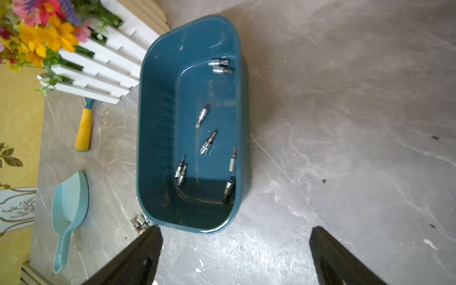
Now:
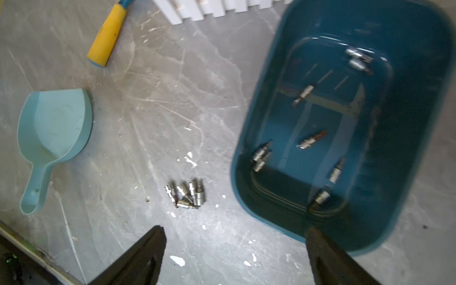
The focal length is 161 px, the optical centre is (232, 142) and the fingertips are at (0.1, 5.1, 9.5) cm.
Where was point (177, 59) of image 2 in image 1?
[122, 125]
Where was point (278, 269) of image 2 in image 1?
[221, 268]
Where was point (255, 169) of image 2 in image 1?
[178, 184]
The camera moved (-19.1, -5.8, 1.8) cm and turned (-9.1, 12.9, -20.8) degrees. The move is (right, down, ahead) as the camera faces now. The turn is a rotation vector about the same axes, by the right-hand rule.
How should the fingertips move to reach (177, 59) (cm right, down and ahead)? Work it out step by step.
In image 1: (122, 125)
Lens distortion: small
Without the rotation = (122, 125) rotated by (9.1, -12.9, 20.8) degrees = (73, 35)
Parallax in x = 73 − 177 = -104 px
Pixels from centre = 73 − 232 = -159 px
Depth = (focal length × move right − pixels from centre × move ahead) ÷ parallax = (161 × (-19.1) − (-159) × 1.8) ÷ (-104) = (-3075.1 − (-286.2)) ÷ (-104) = -2788.9 ÷ (-104) = 26.8 cm
Right of the camera ≈ -9.2 cm
Down from the camera ≈ -13.0 cm
Offset = (right, down, depth) − fingertips = (-9.2, -13.0, 26.8) − (0.1, 5.1, 9.5) = (-9.3, -18.1, 17.3) cm
Between the fingers? no
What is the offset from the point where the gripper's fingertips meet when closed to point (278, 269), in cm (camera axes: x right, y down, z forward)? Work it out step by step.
In image 1: (221, 268)
Lens distortion: small
Without the rotation = (221, 268) rotated by (9.1, -12.9, 20.8) degrees = (148, 221)
Parallax in x = 148 − 278 = -130 px
Pixels from centre = 148 − 232 = -84 px
Depth = (focal length × move right − pixels from centre × move ahead) ÷ parallax = (161 × (-19.1) − (-84) × 1.8) ÷ (-130) = (-3075.1 − (-151.2)) ÷ (-130) = -2923.9 ÷ (-130) = 22.5 cm
Right of the camera ≈ 6.4 cm
Down from the camera ≈ 16.5 cm
Offset = (right, down, depth) − fingertips = (6.4, 16.5, 22.5) − (0.1, 5.1, 9.5) = (6.3, 11.4, 13.0) cm
Between the fingers? no
